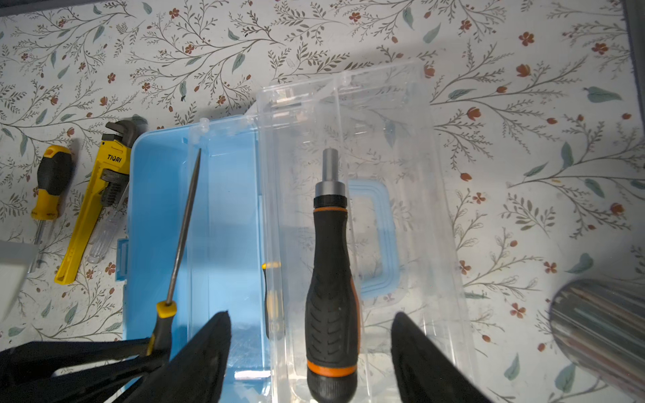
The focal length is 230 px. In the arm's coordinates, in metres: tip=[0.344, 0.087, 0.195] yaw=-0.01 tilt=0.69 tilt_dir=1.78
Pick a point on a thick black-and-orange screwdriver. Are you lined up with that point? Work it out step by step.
Thick black-and-orange screwdriver: pixel (331, 279)
Where the gripper would land if it went straight down: (322, 299)
Error right in the picture ≈ 0.006 m
Error up in the picture ≈ 0.011 m
Picture right, in the arm's axes = (cos(yaw), sin(yaw)) = (cos(-0.01), sin(-0.01)) = (1.000, -0.010)
Picture up, in the arm's axes = (-sin(yaw), cos(yaw)) = (0.010, 1.000)
Move = error right * picture right + error up * picture up = 0.006 * (1.000, -0.010) + 0.011 * (0.010, 1.000) = (0.006, 0.011) m
Goal = tip + move = (0.344, 0.087) + (0.006, 0.011) = (0.350, 0.098) m
Length of the move = sqrt(0.006^2 + 0.011^2) = 0.013 m
Lined up (within 0.02 m)? 0.013 < 0.02, so yes
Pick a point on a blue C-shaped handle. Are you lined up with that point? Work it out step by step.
Blue C-shaped handle: pixel (387, 244)
Where the gripper would land if it went straight down: (322, 299)
Error right in the picture ≈ 0.062 m
Error up in the picture ≈ 0.033 m
Picture right, in the arm's axes = (cos(yaw), sin(yaw)) = (cos(-0.01), sin(-0.01)) = (1.000, -0.010)
Picture up, in the arm's axes = (-sin(yaw), cos(yaw)) = (0.010, 1.000)
Move = error right * picture right + error up * picture up = 0.062 * (1.000, -0.010) + 0.033 * (0.010, 1.000) = (0.062, 0.032) m
Goal = tip + move = (0.344, 0.087) + (0.062, 0.032) = (0.406, 0.119) m
Length of the move = sqrt(0.062^2 + 0.032^2) = 0.070 m
Lined up (within 0.02 m)? 0.070 >= 0.02, so no
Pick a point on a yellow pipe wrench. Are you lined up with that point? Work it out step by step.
Yellow pipe wrench: pixel (93, 212)
Where the gripper would land if it went straight down: (322, 299)
Error right in the picture ≈ -0.356 m
Error up in the picture ≈ 0.077 m
Picture right, in the arm's axes = (cos(yaw), sin(yaw)) = (cos(-0.01), sin(-0.01)) = (1.000, -0.010)
Picture up, in the arm's axes = (-sin(yaw), cos(yaw)) = (0.010, 1.000)
Move = error right * picture right + error up * picture up = -0.356 * (1.000, -0.010) + 0.077 * (0.010, 1.000) = (-0.355, 0.081) m
Goal = tip + move = (0.344, 0.087) + (-0.355, 0.081) = (-0.011, 0.168) m
Length of the move = sqrt((-0.355)^2 + 0.081^2) = 0.364 m
Lined up (within 0.02 m)? 0.364 >= 0.02, so no
